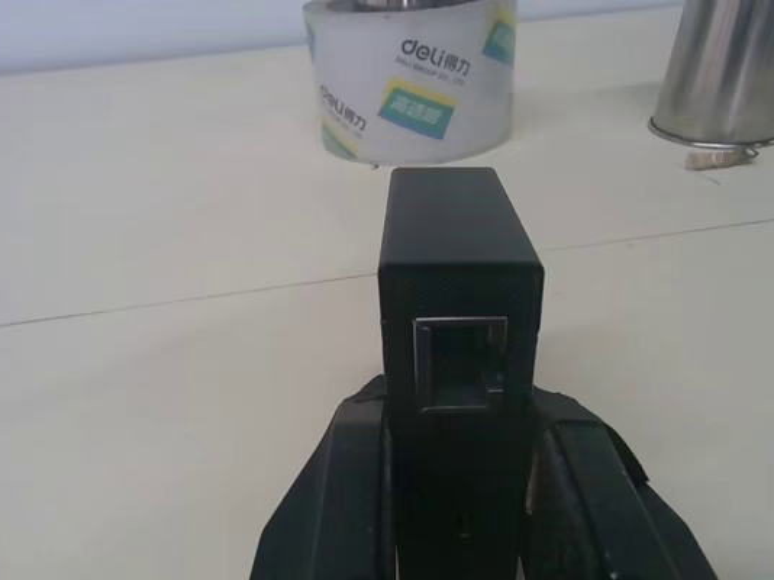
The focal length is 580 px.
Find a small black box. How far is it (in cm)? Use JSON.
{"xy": [457, 292], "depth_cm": 7.2}
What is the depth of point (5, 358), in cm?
17.4
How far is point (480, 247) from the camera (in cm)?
7.5
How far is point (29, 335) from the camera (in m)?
0.18
